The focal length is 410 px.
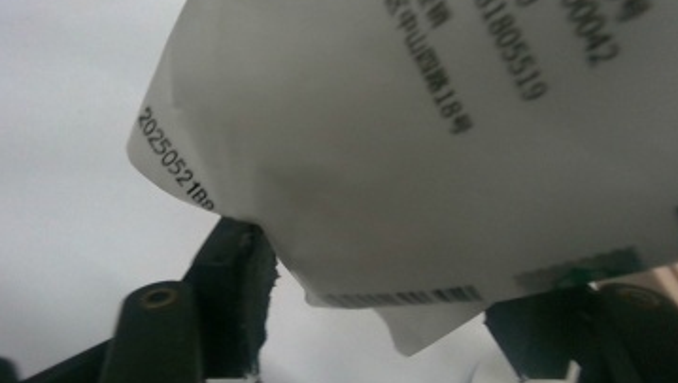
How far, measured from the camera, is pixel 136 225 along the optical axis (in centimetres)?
17.5

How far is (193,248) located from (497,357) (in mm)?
136

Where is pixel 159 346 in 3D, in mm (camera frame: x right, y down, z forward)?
(-26, 23, 60)

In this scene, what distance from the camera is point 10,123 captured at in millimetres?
202

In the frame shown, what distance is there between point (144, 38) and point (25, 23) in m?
0.073

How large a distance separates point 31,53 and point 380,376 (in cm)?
27.5

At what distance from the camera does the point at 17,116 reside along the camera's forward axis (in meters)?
0.207

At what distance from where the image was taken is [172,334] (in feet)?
0.203

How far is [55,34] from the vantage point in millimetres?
273

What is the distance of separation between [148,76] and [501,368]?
0.258 m

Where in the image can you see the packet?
(465, 142)

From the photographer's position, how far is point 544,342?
0.074m

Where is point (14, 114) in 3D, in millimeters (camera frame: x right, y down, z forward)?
(-166, -39, 207)

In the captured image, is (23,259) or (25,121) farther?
(25,121)

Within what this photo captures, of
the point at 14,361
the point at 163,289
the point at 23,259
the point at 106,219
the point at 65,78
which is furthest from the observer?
the point at 65,78

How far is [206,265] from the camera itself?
72mm

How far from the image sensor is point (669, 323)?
62 mm

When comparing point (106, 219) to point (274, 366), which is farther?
point (106, 219)
